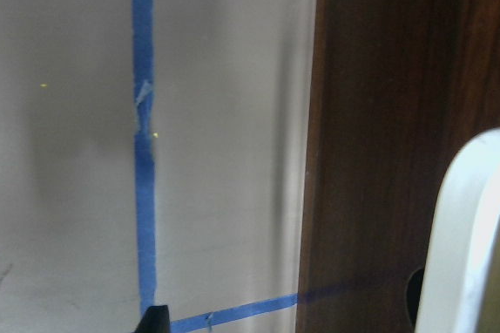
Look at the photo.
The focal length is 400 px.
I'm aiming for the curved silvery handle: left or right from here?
The answer is right.
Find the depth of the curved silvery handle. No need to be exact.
About 12 cm.
